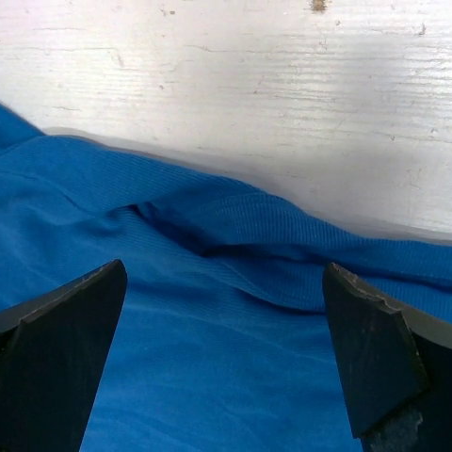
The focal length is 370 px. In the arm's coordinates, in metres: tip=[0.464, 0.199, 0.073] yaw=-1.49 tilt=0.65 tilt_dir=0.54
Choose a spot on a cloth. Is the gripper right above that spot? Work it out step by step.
Cloth: pixel (220, 364)
Spot straight below the gripper: (255, 237)
Error right in the image: about -0.022 m
Error up in the image: about -0.091 m
Image right, in the arm's axes = (cos(yaw), sin(yaw)) = (cos(-1.49), sin(-1.49)) = (0.081, -0.997)
Image up, in the arm's axes = (-sin(yaw), cos(yaw)) = (0.997, 0.081)
Move = error right * image right + error up * image up = -0.022 * (0.081, -0.997) + (-0.091) * (0.997, 0.081) = (-0.093, 0.015) m
Target = tip + move = (0.464, 0.199) + (-0.093, 0.015) = (0.371, 0.214) m
Length of the move = sqrt((-0.093)^2 + 0.015^2) = 0.094 m
Lined up (within 0.02 m)? 0.094 >= 0.02, so no
